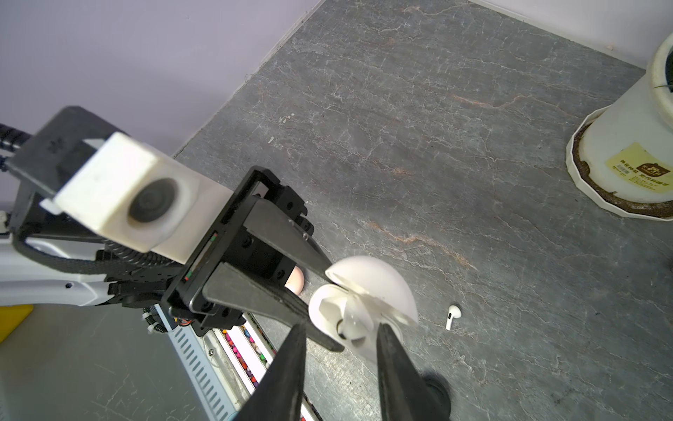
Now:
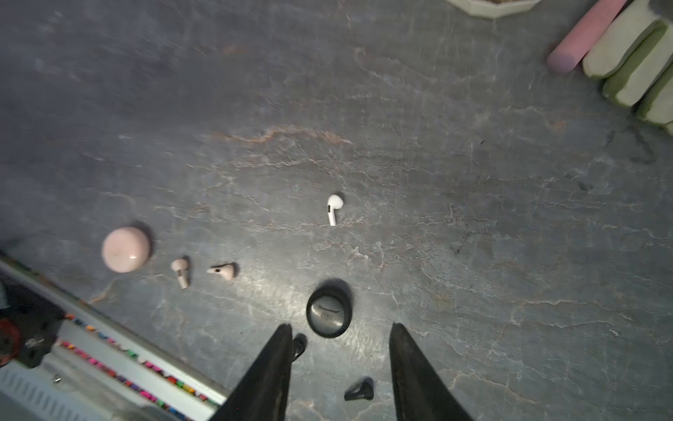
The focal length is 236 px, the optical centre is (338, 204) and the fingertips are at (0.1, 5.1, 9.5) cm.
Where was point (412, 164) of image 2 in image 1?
[526, 307]
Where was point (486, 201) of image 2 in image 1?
[594, 368]
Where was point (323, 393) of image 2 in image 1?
out of view
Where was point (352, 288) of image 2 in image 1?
[452, 389]
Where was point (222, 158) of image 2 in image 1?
[372, 242]
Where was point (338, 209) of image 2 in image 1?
[456, 318]
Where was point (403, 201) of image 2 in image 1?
[513, 334]
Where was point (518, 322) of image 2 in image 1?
out of view
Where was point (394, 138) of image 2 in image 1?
[514, 279]
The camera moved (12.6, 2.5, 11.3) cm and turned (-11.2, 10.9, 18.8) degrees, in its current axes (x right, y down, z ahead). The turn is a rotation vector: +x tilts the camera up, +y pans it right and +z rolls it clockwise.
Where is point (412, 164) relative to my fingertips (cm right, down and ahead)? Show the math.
Same point in image 1: (526, 307)
Lens distortion: small
With the camera's turn undone = (526, 307) rotated by (11.2, -10.9, -18.8) degrees = (469, 200)
Parallax in x = 469 - 412 = 57 px
Pixels from centre = 469 - 338 = 131 px
Depth = (focal length * move right - pixels from centre * move ahead) / parallax = (236 * 12.6 - 131 * 11.3) / 57 = (2973.6 - 1480.3) / 57 = 1493.3 / 57 = 26.2 cm
Right of the camera: about 8.2 cm
Down from the camera: about -4.1 cm
From the fingertips = (right, down, depth) - fingertips = (8.2, -4.1, 26.2) - (0.1, 5.1, 9.5) = (8.1, -9.2, 16.7) cm
Would closing now pinch that exact spot? no
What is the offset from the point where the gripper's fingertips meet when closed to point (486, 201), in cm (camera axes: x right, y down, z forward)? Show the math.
Same point in image 1: (594, 368)
Lens distortion: small
With the camera's turn undone = (594, 368) rotated by (11.2, -10.9, -18.8) degrees = (522, 226)
Parallax in x = 522 - 486 = 36 px
Pixels from centre = 522 - 338 = 184 px
Depth = (focal length * move right - pixels from centre * move ahead) / parallax = (236 * 12.6 - 184 * 11.3) / 36 = (2973.6 - 2079.2) / 36 = 894.4 / 36 = 24.8 cm
Right of the camera = (x - centre x) * depth / focal length = (486 - 338) * 24.8 / 236 = 15.6 cm
Down from the camera = (y - centre y) * depth / focal length = (201 - 204) * 24.8 / 236 = -0.3 cm
From the fingertips = (right, down, depth) - fingertips = (15.6, -0.3, 24.8) - (0.1, 5.1, 9.5) = (15.5, -5.4, 15.3) cm
Would closing now pinch that exact spot? no
